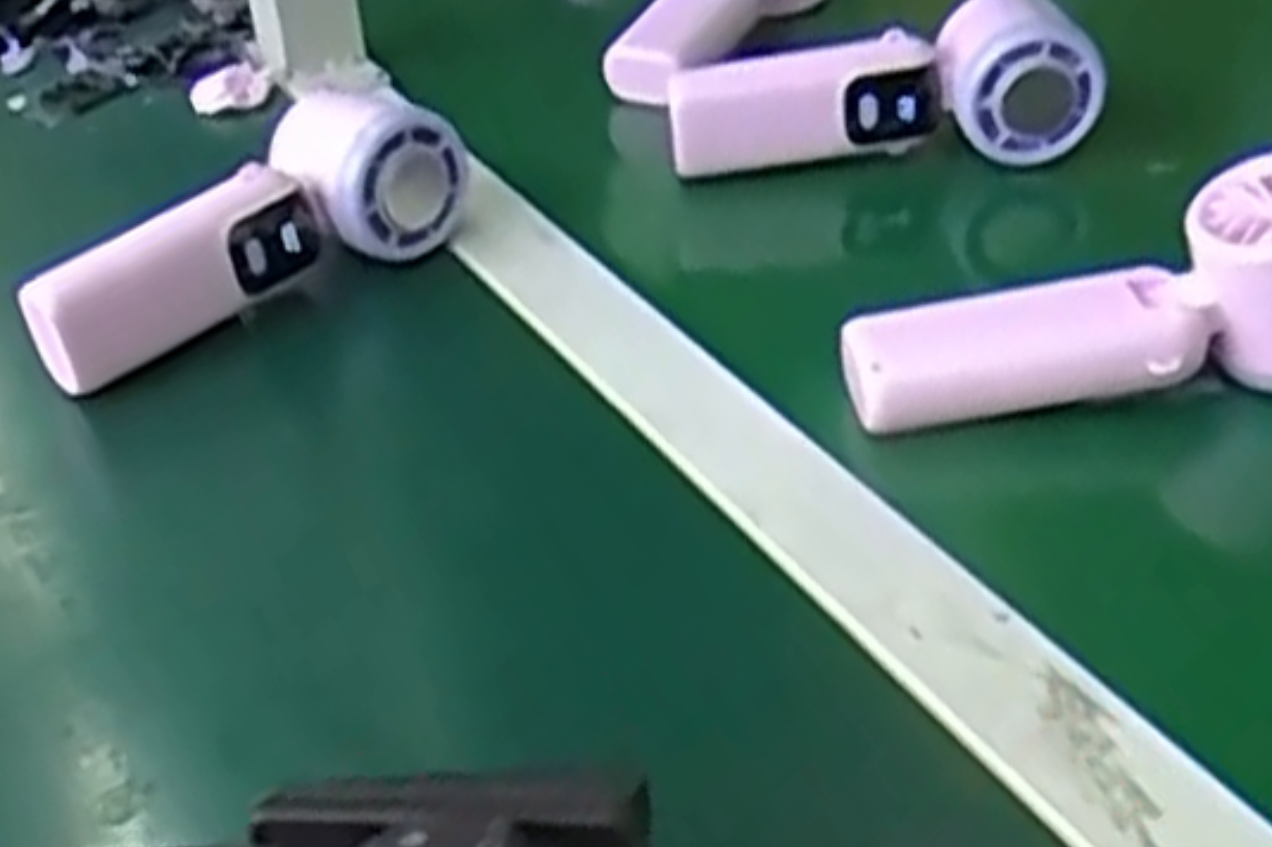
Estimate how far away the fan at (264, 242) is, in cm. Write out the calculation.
Endpoints: (22, 318), (461, 138)
Real size ≈ 17.1 cm
Size in the image = √((461 - 22)² + (318 - 138)²) = 474 px
Focal length ≈ 1660 px
Distance from the camera = focal length · real size / size in the image = 1660 · 17.1 / 474 = 59.9 cm
